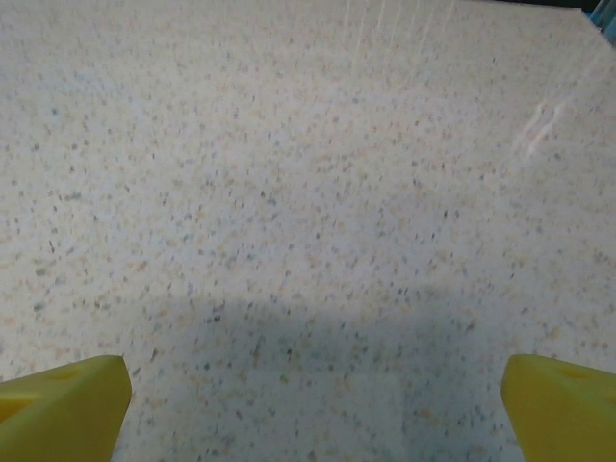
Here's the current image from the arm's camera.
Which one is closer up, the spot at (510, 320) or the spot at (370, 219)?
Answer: the spot at (510, 320)
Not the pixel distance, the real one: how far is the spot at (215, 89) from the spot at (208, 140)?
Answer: ~0.050 meters
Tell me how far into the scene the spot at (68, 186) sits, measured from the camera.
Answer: ~0.195 meters
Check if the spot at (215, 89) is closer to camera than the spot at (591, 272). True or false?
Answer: false
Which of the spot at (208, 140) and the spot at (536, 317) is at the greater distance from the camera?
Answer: the spot at (208, 140)
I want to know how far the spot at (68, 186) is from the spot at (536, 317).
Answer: ~0.241 meters
